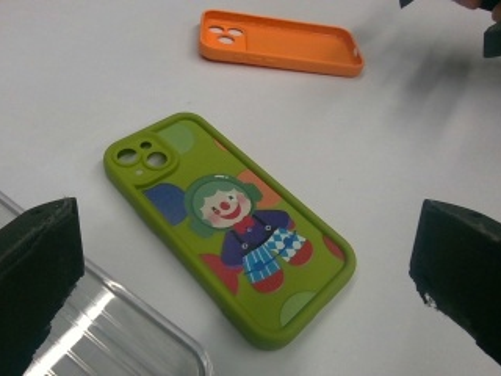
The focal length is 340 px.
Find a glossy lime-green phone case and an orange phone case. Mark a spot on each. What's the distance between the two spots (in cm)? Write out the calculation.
Glossy lime-green phone case: at (265, 256), depth ≈ 17.9 cm
Orange phone case: at (249, 39), depth ≈ 33.1 cm
Gap across the image ≈ 18.1 cm
Depth gap = 33.1 - 17.9 = 15.2 cm
Distance = sqrt(gap across the image^2 + depth gap^2) = sqrt(18.1^2 + 15.2^2) = 23.6 cm
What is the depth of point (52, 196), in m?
0.201
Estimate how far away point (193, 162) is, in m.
0.214
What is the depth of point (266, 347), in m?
0.155
